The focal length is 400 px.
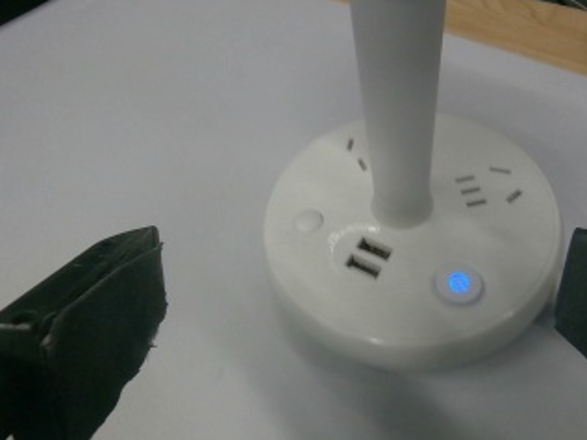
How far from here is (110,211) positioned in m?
0.238

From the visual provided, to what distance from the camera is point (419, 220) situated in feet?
0.491

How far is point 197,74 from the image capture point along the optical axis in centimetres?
30.3

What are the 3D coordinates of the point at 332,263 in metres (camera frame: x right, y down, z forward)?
(0.015, 0.016, 0.151)

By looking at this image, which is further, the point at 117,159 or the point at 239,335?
the point at 117,159

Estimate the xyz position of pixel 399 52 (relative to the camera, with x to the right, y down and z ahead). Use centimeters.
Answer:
(2.6, -4.1, 9.8)

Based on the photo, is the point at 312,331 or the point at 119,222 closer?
the point at 312,331

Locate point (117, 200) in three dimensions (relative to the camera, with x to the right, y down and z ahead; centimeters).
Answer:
(-10.3, -1.1, 24.2)

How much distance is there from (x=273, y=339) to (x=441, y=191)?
3.64 inches

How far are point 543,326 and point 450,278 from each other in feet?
0.157

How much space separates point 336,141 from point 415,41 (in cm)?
9.3

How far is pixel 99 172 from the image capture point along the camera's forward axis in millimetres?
261

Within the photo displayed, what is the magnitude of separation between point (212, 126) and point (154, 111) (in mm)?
52

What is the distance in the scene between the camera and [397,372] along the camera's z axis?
0.493 feet

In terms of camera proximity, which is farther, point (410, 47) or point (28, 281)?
point (28, 281)

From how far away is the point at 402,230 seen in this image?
0.496 ft

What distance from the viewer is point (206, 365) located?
0.558 feet

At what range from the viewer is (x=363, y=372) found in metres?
0.153

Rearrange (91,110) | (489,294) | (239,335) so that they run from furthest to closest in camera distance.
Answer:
(91,110) > (239,335) > (489,294)

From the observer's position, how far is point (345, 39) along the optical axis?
28.7 cm

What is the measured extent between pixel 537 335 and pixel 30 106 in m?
0.377

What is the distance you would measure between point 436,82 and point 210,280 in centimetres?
13.5

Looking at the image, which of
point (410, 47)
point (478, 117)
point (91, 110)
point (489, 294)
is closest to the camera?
point (410, 47)
